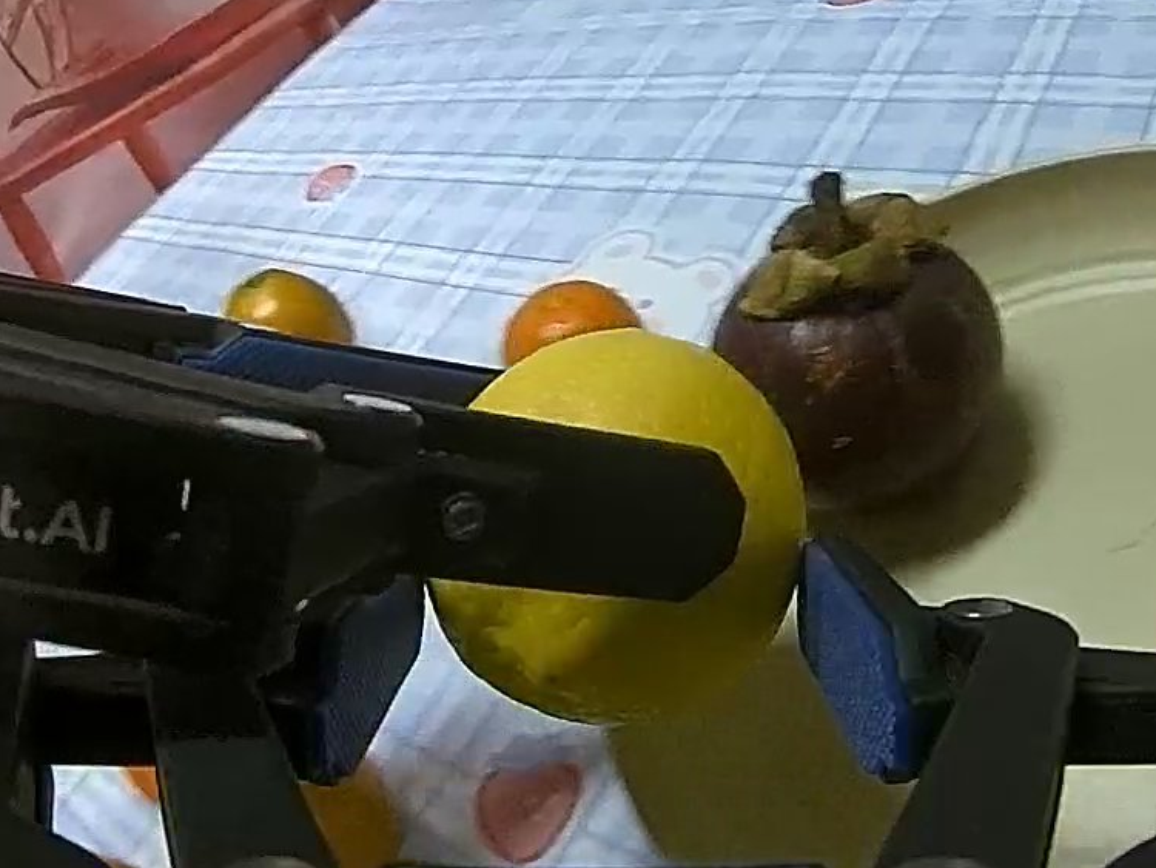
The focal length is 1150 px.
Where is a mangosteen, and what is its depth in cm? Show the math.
Position in the image: (863, 330)
Opposite edges: (784, 221), (952, 468)
Span in the image = √((952 - 784)² + (468 - 221)²) = 299 px
Actual span ≈ 5.7 cm
Distance from the camera = focal length · actual span / span in the image = 1150 · 5.7 / 299 = 21.9 cm
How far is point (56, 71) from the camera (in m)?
0.829
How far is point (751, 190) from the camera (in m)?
0.341
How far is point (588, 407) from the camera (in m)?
0.139
